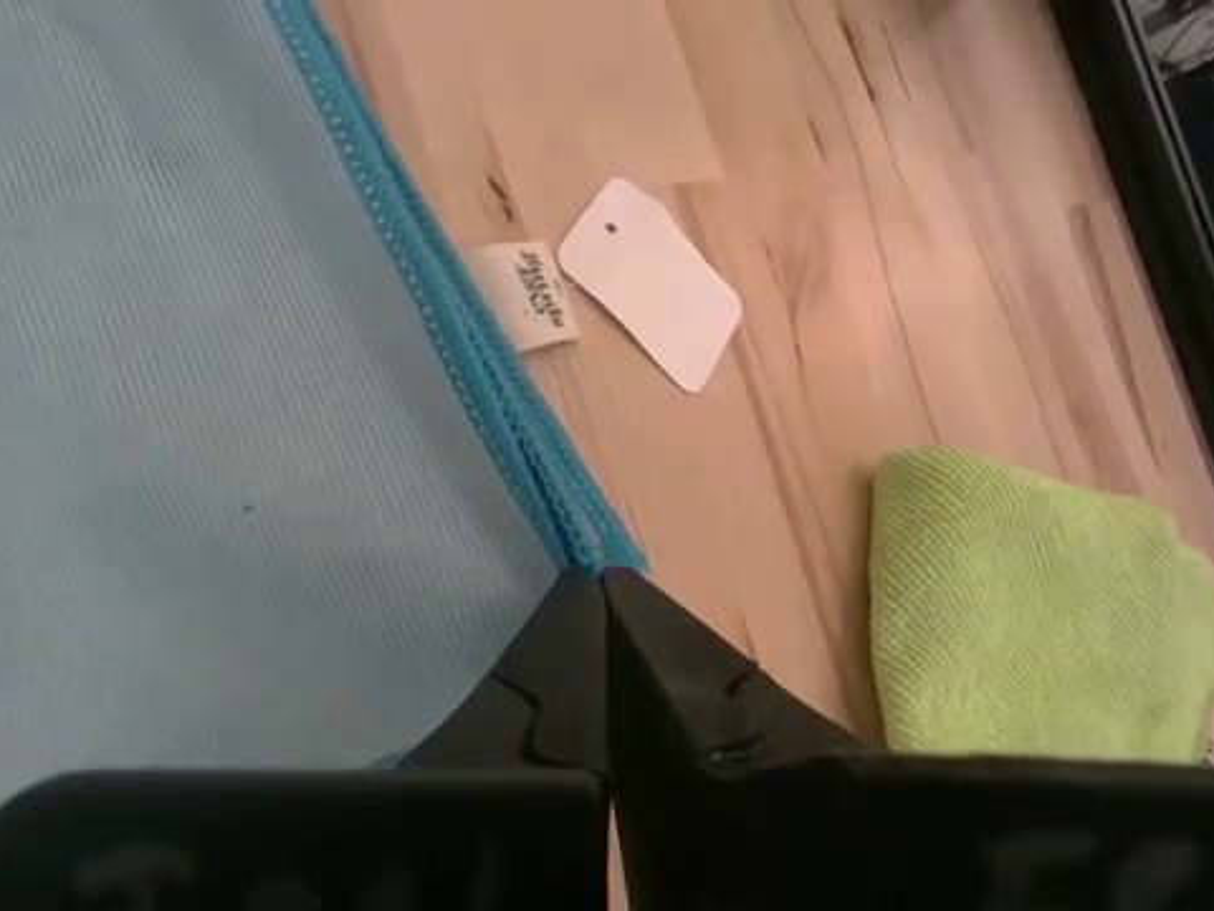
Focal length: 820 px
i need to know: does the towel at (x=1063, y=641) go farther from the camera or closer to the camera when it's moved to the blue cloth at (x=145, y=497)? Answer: Closer
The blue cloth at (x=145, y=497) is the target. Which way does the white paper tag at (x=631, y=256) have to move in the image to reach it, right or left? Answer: Left
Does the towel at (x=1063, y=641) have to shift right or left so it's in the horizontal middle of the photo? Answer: Left
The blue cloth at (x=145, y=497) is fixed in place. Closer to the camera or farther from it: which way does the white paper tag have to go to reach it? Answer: Closer
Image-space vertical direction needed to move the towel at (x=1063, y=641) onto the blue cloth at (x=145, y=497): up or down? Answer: Up
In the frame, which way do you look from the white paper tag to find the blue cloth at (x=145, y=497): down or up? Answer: Down
